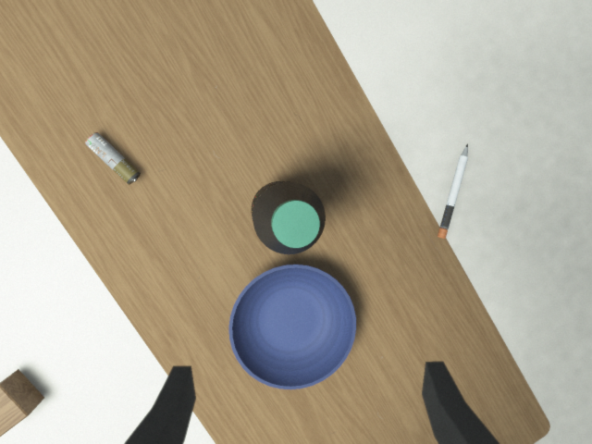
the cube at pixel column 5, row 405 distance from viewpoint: 406 mm
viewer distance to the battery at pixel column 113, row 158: 417 mm
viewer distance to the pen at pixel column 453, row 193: 458 mm
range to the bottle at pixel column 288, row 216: 303 mm
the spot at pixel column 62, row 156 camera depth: 426 mm
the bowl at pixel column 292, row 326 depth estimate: 457 mm
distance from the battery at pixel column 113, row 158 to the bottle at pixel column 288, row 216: 195 mm
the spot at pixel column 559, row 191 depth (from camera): 478 mm
